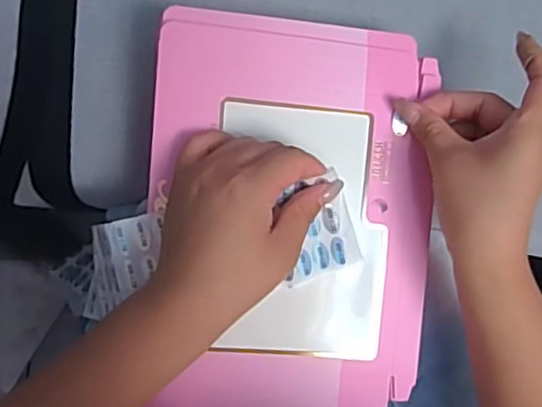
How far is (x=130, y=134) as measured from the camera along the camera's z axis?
43.8 centimetres

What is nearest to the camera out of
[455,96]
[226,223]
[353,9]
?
[226,223]

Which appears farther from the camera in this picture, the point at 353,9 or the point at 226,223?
the point at 353,9

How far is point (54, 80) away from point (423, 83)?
0.239m

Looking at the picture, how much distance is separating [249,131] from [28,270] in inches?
19.15

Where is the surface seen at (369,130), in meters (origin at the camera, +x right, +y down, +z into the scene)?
(0.062, -0.046, 0.395)

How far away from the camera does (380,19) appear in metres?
0.442

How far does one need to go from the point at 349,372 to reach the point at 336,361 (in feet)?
0.037

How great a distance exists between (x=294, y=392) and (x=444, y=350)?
0.116m

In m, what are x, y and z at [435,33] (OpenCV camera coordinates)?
(0.117, -0.120, 0.442)

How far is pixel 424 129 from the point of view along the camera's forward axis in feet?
1.230

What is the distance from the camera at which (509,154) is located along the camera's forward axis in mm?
335

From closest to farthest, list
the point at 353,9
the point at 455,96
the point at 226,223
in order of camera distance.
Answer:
1. the point at 226,223
2. the point at 455,96
3. the point at 353,9

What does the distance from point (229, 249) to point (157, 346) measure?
63mm

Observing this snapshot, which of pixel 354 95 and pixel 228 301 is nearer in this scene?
pixel 228 301

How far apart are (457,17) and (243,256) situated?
0.804 feet

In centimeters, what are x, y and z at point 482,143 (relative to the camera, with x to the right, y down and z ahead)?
(12.0, -3.4, 34.9)

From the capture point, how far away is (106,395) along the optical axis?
340mm

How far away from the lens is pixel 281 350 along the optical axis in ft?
1.310

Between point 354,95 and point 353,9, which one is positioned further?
point 353,9

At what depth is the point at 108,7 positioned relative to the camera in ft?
1.446

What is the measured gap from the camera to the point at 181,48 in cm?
38.7

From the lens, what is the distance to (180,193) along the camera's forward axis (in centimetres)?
35.7
